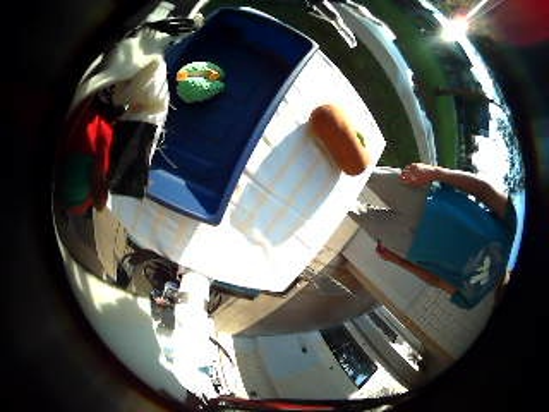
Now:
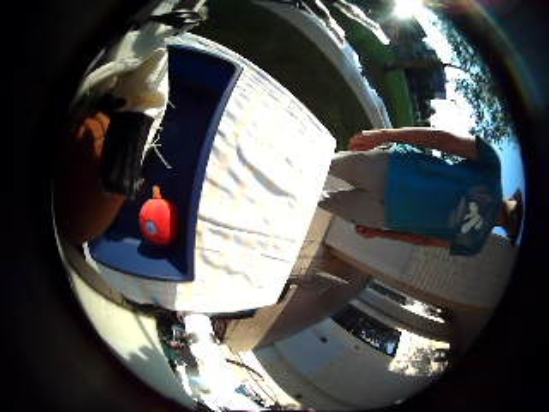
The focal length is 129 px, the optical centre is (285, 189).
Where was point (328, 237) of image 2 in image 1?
[347, 250]
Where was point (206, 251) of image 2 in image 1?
[238, 208]
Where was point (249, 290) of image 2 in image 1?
[263, 265]
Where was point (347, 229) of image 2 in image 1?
[369, 246]
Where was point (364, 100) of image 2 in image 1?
[414, 120]
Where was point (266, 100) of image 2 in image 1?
[329, 86]
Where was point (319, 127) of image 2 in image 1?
[372, 125]
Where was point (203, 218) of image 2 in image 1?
[247, 173]
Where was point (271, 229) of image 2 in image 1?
[306, 208]
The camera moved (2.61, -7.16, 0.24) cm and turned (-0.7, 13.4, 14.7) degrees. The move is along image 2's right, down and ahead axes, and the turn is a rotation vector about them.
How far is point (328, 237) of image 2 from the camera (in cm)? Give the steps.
Same point in image 1: (347, 250)
Lens distortion: too large to triangulate
Depth ≈ 177.2 cm
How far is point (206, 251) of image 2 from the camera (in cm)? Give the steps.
Same point in image 1: (238, 208)
Lens distortion: too large to triangulate
Depth ≈ 25.8 cm
